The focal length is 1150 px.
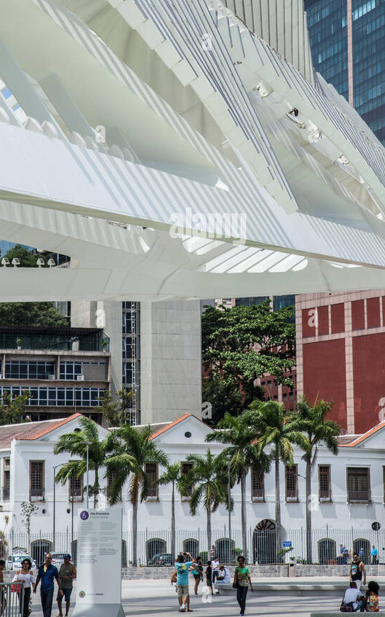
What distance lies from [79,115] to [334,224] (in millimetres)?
6301

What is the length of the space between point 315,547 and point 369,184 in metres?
42.7

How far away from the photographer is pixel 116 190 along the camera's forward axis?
15594mm

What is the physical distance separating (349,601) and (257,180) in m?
9.43

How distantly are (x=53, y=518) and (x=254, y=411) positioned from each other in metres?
13.0

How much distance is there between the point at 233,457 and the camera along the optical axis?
54949 millimetres

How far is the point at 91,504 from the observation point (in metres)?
60.0

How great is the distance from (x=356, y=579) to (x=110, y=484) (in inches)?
1064

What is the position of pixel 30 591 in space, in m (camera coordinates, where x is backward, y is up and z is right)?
(-24.27, -5.88, -3.37)

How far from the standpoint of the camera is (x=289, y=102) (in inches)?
834

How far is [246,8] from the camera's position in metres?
21.8

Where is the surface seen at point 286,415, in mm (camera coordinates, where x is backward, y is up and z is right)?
(-58472, -5394, 4725)

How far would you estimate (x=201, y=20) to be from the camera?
18848mm

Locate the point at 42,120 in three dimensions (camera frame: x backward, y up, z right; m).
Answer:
(-14.73, 2.42, -1.93)

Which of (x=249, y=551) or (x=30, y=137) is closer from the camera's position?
(x=30, y=137)

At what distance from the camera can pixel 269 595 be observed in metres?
35.5

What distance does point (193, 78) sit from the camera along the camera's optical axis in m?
16.9

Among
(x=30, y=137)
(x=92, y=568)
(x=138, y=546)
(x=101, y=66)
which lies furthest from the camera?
(x=138, y=546)

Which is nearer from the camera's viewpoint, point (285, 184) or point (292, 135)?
point (285, 184)

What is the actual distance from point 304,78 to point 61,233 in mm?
6014

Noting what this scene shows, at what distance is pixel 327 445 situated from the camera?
186 ft

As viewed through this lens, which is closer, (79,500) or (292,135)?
(292,135)

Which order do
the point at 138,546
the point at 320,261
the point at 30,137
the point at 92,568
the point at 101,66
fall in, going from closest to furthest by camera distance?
the point at 30,137 < the point at 101,66 < the point at 92,568 < the point at 320,261 < the point at 138,546
